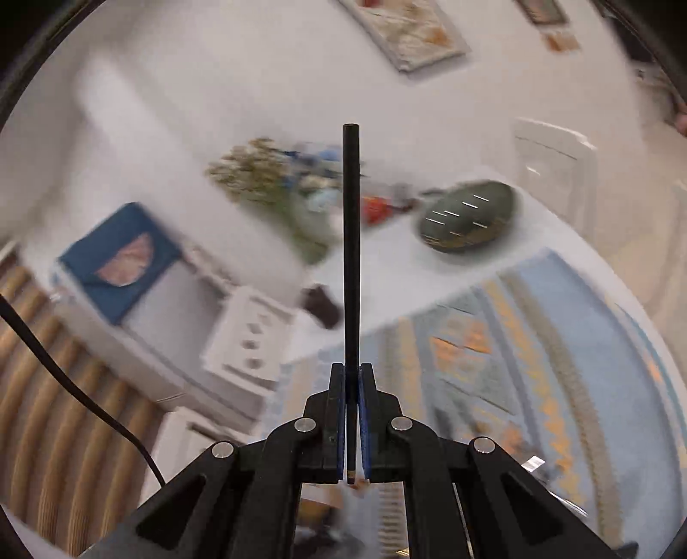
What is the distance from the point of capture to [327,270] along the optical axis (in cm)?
93.8

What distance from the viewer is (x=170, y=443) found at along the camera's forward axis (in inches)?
19.57

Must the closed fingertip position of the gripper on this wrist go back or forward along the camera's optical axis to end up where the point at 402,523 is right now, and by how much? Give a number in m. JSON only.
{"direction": "forward", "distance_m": 0.134}

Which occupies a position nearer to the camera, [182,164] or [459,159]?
[182,164]

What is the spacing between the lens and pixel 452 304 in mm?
495

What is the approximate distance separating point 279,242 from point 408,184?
52.8 cm

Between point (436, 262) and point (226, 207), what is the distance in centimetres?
70.9

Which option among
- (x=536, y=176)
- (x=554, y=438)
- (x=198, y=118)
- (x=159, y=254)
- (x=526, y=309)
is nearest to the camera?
(x=554, y=438)

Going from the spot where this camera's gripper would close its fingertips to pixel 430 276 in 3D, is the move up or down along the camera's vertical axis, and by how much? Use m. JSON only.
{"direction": "up", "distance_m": 0.104}

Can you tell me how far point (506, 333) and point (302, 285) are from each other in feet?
2.612

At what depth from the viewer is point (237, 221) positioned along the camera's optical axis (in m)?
0.855

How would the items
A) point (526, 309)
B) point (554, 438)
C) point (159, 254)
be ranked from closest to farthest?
point (554, 438), point (526, 309), point (159, 254)

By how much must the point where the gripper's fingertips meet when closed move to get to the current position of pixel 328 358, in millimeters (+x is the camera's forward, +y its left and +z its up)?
(479, 39, -87)

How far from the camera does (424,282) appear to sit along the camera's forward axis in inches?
23.29

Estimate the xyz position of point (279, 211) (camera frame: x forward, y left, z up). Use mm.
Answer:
(923, 245, 347)

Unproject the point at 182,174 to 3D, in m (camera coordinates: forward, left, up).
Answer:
(0.736, 0.586, 0.470)

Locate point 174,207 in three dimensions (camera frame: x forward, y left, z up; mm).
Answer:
(803, 646, 368)

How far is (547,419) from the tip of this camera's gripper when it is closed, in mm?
306

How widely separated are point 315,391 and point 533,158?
0.886 m

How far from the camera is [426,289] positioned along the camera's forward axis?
573mm

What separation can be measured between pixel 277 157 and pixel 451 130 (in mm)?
627

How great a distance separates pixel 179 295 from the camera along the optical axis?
3.557ft

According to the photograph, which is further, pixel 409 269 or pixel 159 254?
pixel 159 254

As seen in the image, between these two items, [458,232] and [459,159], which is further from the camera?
[459,159]

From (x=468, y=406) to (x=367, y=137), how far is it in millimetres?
851

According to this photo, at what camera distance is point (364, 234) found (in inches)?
38.09

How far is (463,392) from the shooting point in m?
0.355
